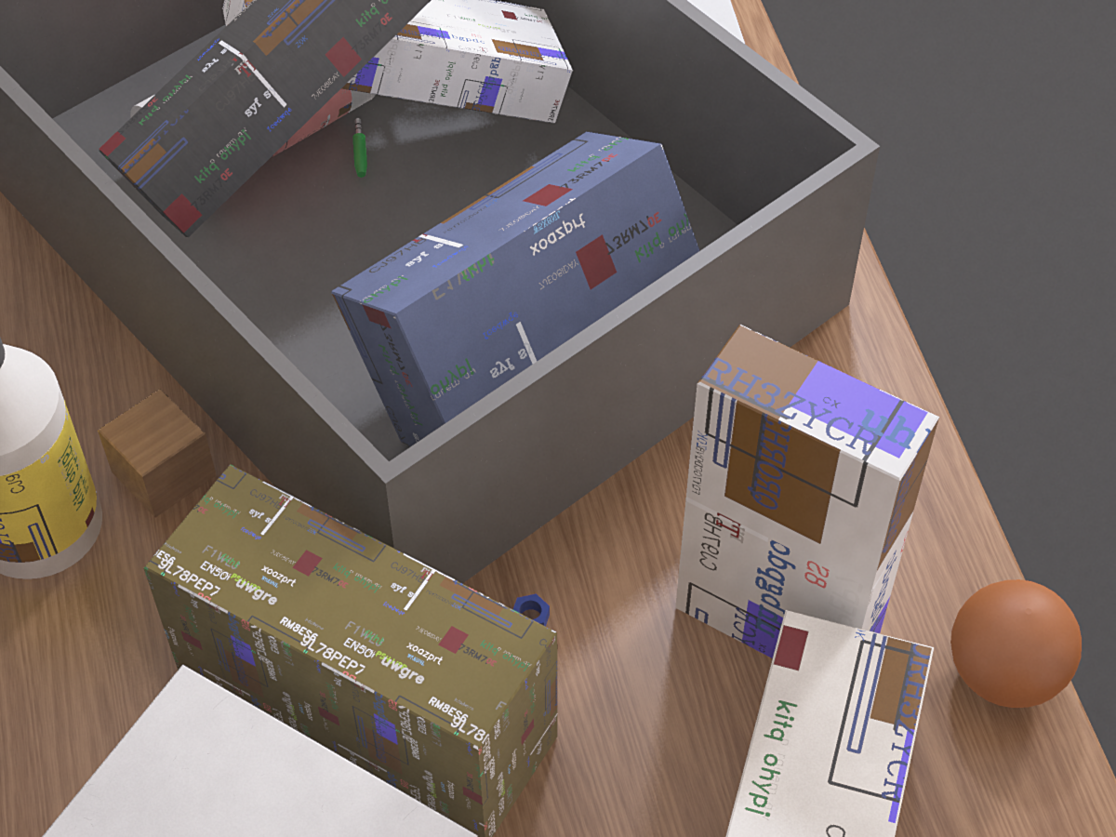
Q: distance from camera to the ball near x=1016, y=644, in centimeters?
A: 83.5cm
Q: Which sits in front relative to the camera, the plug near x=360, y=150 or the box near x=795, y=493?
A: the box
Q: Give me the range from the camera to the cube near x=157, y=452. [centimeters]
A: 91.4cm
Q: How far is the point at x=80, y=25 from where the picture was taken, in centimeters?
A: 106.2cm
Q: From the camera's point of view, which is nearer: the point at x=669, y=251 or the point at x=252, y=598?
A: the point at x=252, y=598
